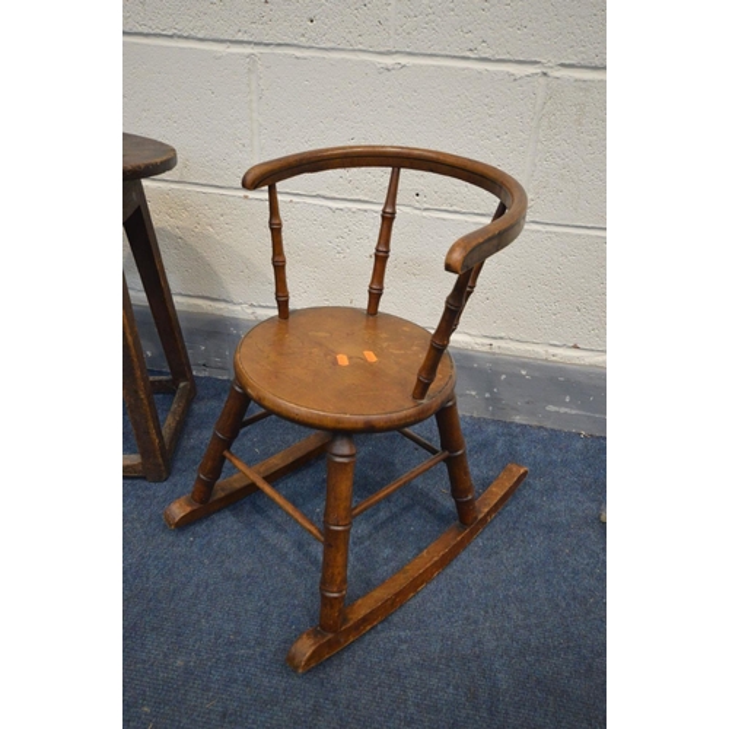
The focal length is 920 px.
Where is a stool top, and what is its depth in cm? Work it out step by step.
Position in the image: (146, 156)
Endpoints: (123, 155), (177, 159)
Span in the image = √((177 − 123)² + (159 − 155)²) = 54 px
Real span ≈ 7.0 cm
Depth = focal length × real span ÷ span in the image = 920 × 7.0 ÷ 54 = 119.3 cm
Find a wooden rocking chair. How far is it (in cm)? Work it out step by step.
Position in the image: (357, 395)
Endpoints: (301, 671), (406, 150)
Span in the image = √((406 − 301)² + (671 − 150)²) = 531 px
Real span ≈ 65.6 cm
Depth = focal length × real span ÷ span in the image = 920 × 65.6 ÷ 531 = 113.7 cm
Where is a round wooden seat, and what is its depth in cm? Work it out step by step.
Position in the image: (340, 371)
Endpoints: (235, 359), (454, 382)
Span in the image = √((454 − 235)² + (382 − 359)²) = 220 px
Real span ≈ 26.9 cm
Depth = focal length × real span ÷ span in the image = 920 × 26.9 ÷ 220 = 112.5 cm
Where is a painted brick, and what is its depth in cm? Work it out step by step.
Position in the image: (570, 155)
Endpoints: (566, 223), (576, 79)
Span in the image = √((576 − 566)² + (223 − 79)²) = 144 px
Real span ≈ 21.2 cm
Depth = focal length × real span ÷ span in the image = 920 × 21.2 ÷ 144 = 135.4 cm
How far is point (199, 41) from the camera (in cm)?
137.5
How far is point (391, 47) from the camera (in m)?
1.325
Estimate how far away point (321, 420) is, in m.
1.044
